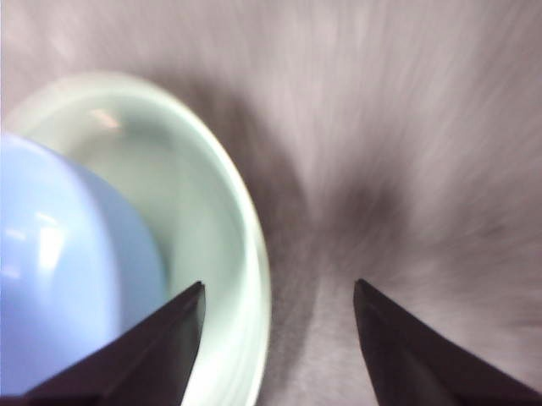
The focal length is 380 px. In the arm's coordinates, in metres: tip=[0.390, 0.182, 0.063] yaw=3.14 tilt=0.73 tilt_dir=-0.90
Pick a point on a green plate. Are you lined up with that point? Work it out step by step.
Green plate: pixel (117, 124)
Where the gripper would land if lowered straight down: (323, 289)
Error right in the image ≈ -0.111 m
Error up in the image ≈ 0.084 m
Image right, in the arm's axes = (cos(yaw), sin(yaw)) = (cos(3.14), sin(3.14)) = (-1.000, 0.002)
Image up, in the arm's axes = (-sin(yaw), cos(yaw)) = (-0.002, -1.000)
Move = error right * image right + error up * image up = -0.111 * (-1.000, 0.002) + 0.084 * (-0.002, -1.000) = (0.111, -0.084) m
Target = tip + move = (0.390, 0.182) + (0.111, -0.084) = (0.501, 0.098) m
Length of the move = sqrt(0.111^2 + (-0.084)^2) = 0.139 m
Lined up (within 0.02 m)? 0.139 >= 0.02, so no
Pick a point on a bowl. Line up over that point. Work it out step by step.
Bowl: pixel (83, 277)
Where the gripper would land if lowered straight down: (323, 289)
Error right in the image ≈ -0.099 m
Error up in the image ≈ 0.004 m
Image right, in the arm's axes = (cos(yaw), sin(yaw)) = (cos(3.14), sin(3.14)) = (-1.000, 0.002)
Image up, in the arm's axes = (-sin(yaw), cos(yaw)) = (-0.002, -1.000)
Move = error right * image right + error up * image up = -0.099 * (-1.000, 0.002) + 0.004 * (-0.002, -1.000) = (0.099, -0.004) m
Target = tip + move = (0.390, 0.182) + (0.099, -0.004) = (0.489, 0.178) m
Length of the move = sqrt(0.099^2 + (-0.004)^2) = 0.099 m
Lined up before the move (within 0.02 m)? 0.099 >= 0.02, so no
